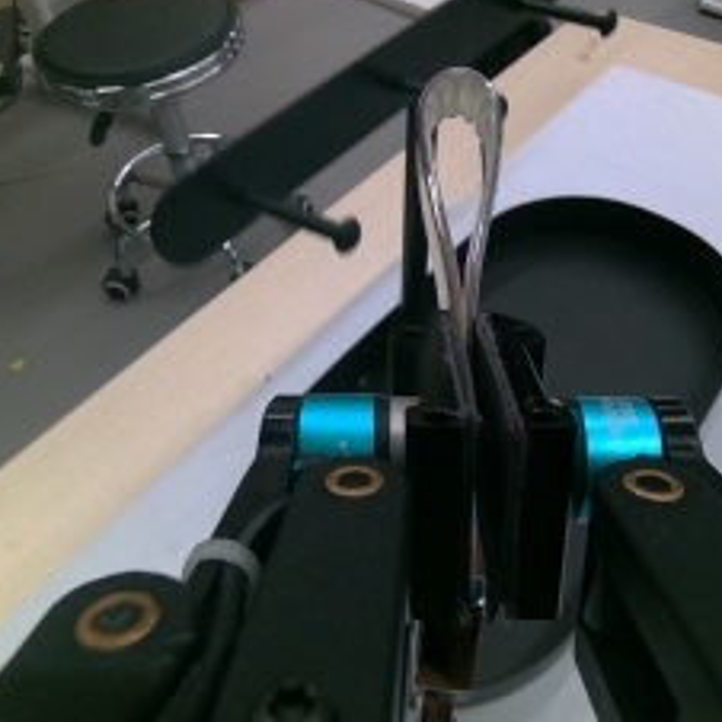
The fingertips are 0.211 metres off the tabletop.
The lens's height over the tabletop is 0.300 metres.
